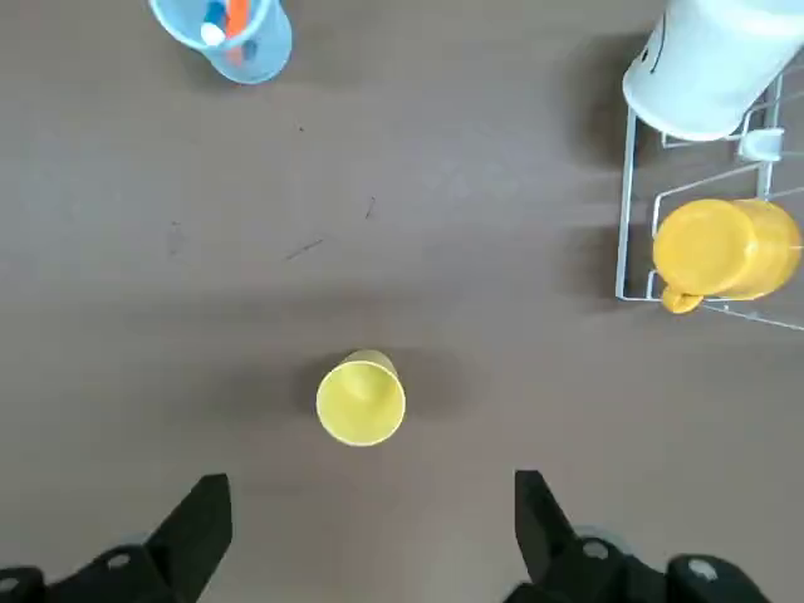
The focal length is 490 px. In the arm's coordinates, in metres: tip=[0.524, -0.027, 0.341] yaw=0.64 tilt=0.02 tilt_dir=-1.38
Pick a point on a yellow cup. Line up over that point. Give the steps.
Yellow cup: at (361, 395)
Where the gripper would land: (399, 312)
Error right in the image: about -0.034 m
Error up in the image: about -0.067 m
Image right, in the arm's axes = (cos(yaw), sin(yaw)) = (cos(0.64), sin(0.64)) = (0.802, 0.597)
Image up, in the arm's axes = (-sin(yaw), cos(yaw)) = (-0.597, 0.802)
Move = error right * image right + error up * image up = -0.034 * (0.802, 0.597) + (-0.067) * (-0.597, 0.802) = (0.013, -0.074) m
New position = tip + move = (0.524, -0.027) + (0.013, -0.074) = (0.537, -0.101) m
Length of the move = sqrt(0.013^2 + (-0.074)^2) = 0.075 m
Lined up before the move (within 0.02 m)? 0.075 >= 0.02, so no
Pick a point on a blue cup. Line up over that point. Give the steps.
Blue cup: at (255, 55)
Where the gripper would land: (399, 312)
Error right in the image: about -0.116 m
Error up in the image: about 0.225 m
Image right, in the arm's axes = (cos(yaw), sin(yaw)) = (cos(0.64), sin(0.64)) = (0.802, 0.597)
Image up, in the arm's axes = (-sin(yaw), cos(yaw)) = (-0.597, 0.802)
Move = error right * image right + error up * image up = -0.116 * (0.802, 0.597) + 0.225 * (-0.597, 0.802) = (-0.227, 0.111) m
New position = tip + move = (0.524, -0.027) + (-0.227, 0.111) = (0.297, 0.084) m
Length of the move = sqrt((-0.227)^2 + 0.111^2) = 0.253 m
Lined up before the move (within 0.02 m)? 0.253 >= 0.02, so no
